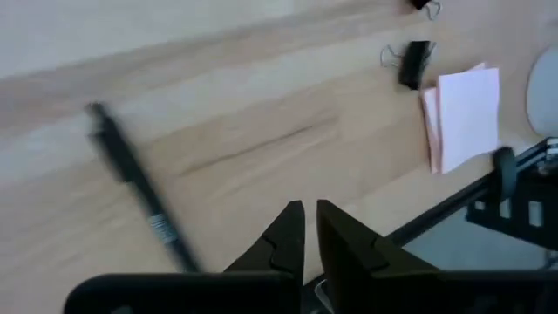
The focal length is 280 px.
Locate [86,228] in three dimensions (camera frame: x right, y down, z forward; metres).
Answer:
(-0.107, 0.038, 0.154)

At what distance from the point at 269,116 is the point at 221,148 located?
0.127 feet

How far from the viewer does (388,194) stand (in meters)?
0.24

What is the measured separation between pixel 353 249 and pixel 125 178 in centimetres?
14.0

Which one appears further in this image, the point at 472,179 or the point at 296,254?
the point at 472,179

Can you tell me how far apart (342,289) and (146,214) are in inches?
5.22

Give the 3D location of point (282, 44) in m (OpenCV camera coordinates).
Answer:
(0.001, -0.077, 0.186)

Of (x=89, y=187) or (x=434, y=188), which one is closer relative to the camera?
(x=89, y=187)

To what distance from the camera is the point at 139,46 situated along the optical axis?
15.3 centimetres

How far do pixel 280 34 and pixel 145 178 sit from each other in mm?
123

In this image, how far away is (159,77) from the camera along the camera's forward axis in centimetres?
15.9

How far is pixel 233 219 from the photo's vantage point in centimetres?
18.8

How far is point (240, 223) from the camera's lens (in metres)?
0.19

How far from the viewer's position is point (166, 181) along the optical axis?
168 millimetres

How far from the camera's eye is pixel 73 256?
15.3cm

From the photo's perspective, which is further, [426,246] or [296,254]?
[426,246]

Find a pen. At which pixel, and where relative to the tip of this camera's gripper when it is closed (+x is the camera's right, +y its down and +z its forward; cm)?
(146,194), offset (-8.9, 0.1, 5.5)

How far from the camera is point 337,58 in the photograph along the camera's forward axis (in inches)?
8.07
